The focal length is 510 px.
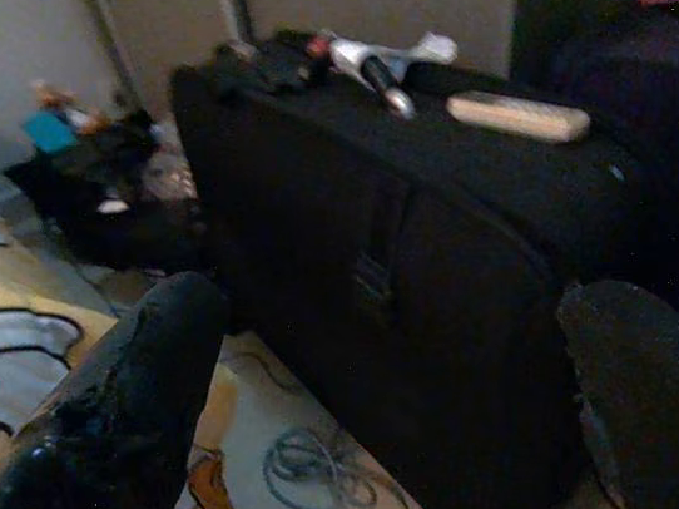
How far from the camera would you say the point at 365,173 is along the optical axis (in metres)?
0.461

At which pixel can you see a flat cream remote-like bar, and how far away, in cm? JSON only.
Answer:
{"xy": [519, 117], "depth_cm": 44.5}

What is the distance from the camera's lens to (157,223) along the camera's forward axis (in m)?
0.988

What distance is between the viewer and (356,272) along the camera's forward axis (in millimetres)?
526

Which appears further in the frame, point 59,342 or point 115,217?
point 115,217

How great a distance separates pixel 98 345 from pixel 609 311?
8.1cm

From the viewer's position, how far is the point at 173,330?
78 millimetres

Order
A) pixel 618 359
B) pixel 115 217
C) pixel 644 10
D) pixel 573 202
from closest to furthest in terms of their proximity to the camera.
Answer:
pixel 618 359, pixel 573 202, pixel 644 10, pixel 115 217

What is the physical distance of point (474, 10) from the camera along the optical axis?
2.026ft

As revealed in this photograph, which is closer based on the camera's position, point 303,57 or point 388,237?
point 388,237

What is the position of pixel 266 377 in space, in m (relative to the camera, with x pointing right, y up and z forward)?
(-0.140, -0.239, 0.974)

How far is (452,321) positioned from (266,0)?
2.435ft

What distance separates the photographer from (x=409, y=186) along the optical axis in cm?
42.4

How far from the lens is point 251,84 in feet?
1.963

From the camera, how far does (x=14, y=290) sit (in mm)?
474

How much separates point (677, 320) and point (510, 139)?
40.0cm

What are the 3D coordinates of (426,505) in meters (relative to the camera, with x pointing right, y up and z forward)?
(0.126, -0.364, 0.719)

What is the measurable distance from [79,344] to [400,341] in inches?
12.12
